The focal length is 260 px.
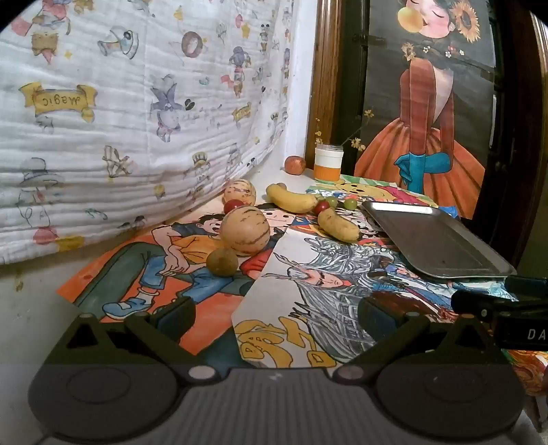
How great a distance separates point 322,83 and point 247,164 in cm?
44.6

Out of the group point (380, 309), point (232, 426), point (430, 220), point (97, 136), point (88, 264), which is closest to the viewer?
point (232, 426)

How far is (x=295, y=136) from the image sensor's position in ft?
2.55

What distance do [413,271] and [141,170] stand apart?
315 mm

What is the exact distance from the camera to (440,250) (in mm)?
335

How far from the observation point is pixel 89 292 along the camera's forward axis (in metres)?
0.16

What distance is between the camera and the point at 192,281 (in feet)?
0.70

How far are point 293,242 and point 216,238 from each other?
92 millimetres

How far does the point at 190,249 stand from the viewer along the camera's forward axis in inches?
10.32

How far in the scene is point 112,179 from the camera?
0.19m

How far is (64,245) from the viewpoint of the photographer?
158 millimetres

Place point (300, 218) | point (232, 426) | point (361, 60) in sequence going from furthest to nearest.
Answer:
1. point (361, 60)
2. point (300, 218)
3. point (232, 426)

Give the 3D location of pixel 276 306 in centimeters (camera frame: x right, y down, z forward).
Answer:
(0.0, 5.3, 19.1)

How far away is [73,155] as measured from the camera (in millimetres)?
142

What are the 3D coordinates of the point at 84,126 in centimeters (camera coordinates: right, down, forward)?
(-15.1, -8.7, 14.3)

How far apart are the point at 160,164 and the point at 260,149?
1.010 ft

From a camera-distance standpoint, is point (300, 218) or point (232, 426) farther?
point (300, 218)

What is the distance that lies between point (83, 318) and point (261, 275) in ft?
0.58

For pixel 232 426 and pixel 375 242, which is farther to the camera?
pixel 375 242

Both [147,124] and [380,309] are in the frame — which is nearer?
[380,309]

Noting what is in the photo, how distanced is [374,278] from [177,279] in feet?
0.62

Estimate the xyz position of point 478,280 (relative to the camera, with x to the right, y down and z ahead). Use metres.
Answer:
(0.271, 0.058, 0.257)

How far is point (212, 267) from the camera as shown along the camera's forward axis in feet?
0.73
